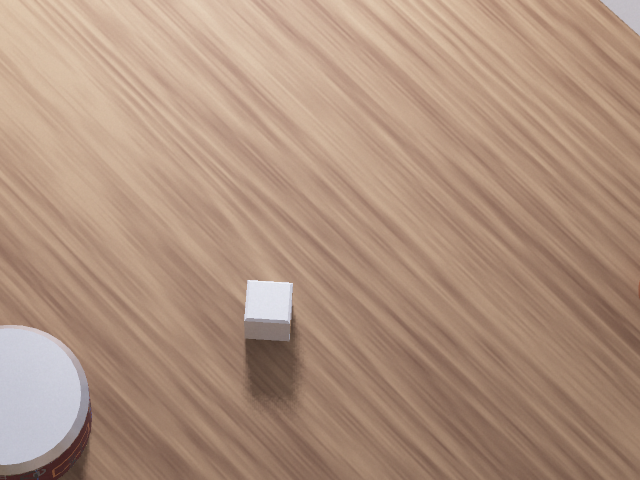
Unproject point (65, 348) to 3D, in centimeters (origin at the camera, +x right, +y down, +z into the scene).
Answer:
(-13.2, 5.6, 145.3)

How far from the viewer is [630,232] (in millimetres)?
1528

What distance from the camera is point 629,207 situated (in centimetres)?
153.5

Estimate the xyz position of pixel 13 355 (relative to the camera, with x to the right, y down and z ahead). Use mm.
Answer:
(-159, 60, 1448)

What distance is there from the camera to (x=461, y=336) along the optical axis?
4.911ft

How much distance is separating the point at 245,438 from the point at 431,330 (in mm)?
118

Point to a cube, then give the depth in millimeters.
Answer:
(268, 310), 1475 millimeters

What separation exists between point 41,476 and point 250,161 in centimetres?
22.4

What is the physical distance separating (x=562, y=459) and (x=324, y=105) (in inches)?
9.72

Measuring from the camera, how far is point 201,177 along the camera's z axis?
5.048 ft

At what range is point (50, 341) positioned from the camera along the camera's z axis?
1.452m

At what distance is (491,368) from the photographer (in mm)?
1488

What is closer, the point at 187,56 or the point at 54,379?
the point at 54,379

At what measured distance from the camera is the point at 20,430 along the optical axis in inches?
56.26

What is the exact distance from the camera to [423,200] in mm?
1534

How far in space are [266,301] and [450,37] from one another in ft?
0.683

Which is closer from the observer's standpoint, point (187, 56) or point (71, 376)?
point (71, 376)
